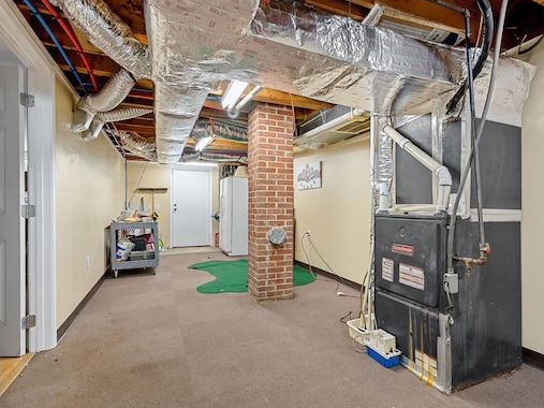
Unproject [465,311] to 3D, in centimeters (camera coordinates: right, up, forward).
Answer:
(127, -71, 188)

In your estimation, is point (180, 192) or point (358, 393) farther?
point (180, 192)

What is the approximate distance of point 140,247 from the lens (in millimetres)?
5074

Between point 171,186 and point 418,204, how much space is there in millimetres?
6463

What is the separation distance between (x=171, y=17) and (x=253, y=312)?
2.70m

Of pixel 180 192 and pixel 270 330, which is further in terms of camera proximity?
pixel 180 192

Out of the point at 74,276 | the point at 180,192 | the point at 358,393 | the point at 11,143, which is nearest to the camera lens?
the point at 358,393

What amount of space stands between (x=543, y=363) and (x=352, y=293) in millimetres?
2058

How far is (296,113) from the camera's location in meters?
4.10

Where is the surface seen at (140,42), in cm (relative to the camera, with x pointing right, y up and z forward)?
(-79, 98, 188)

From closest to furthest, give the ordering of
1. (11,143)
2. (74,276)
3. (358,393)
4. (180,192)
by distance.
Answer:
(358,393) → (11,143) → (74,276) → (180,192)

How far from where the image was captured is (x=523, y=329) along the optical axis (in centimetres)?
213

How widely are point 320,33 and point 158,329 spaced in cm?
273

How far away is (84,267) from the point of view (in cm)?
348

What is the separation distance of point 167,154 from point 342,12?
3.19 m

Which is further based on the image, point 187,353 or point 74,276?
point 74,276

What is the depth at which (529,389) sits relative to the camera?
5.95 feet

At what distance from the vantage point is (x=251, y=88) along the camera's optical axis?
9.56 feet

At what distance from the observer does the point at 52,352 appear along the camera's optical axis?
2.42 meters

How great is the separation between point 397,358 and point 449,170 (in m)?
1.38

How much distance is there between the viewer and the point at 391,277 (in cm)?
222

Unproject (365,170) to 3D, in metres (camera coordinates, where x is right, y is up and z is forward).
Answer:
(1.26, 0.45, 3.95)

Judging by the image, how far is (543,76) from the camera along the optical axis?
204 centimetres
